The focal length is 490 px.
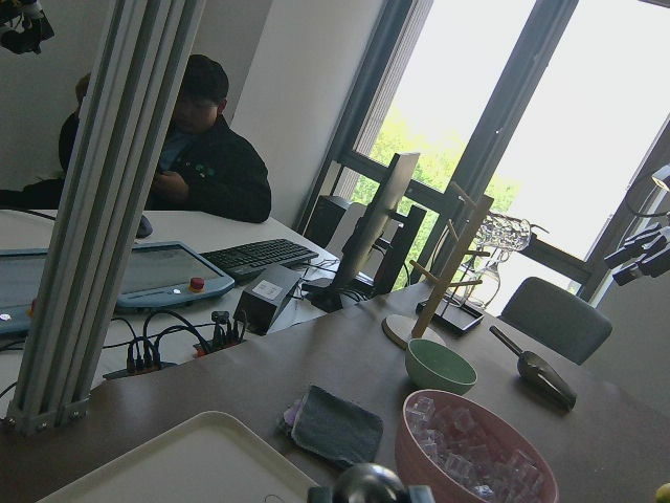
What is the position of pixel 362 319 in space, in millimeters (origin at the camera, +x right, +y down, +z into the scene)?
(58, 139, 1043)

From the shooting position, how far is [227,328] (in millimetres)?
874

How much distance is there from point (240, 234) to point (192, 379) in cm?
92.3

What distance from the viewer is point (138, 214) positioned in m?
0.437

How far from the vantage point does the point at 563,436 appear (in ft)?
3.005

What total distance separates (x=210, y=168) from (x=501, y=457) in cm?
136.5

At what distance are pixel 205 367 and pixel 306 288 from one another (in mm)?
636

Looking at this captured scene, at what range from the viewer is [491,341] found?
1.237 meters

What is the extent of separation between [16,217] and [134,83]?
0.866 metres

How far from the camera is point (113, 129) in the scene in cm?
38.6

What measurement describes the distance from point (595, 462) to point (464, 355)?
12.41 inches

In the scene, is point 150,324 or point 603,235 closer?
point 150,324

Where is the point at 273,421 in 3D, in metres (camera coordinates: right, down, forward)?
(-0.079, 0.215, 0.624)

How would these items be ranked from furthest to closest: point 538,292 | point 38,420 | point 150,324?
point 538,292, point 150,324, point 38,420

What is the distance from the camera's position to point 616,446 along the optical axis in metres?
0.958

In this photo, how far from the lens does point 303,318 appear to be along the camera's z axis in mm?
1173

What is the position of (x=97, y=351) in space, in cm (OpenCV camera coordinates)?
(-23.5, 9.6, 48.0)

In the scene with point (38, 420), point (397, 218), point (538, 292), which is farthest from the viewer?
point (538, 292)

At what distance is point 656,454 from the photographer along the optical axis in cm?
100.6

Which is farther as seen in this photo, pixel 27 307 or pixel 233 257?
pixel 233 257

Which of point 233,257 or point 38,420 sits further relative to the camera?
point 233,257

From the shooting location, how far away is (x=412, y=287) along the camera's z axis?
4.524ft

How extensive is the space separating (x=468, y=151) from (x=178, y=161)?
5.893 feet
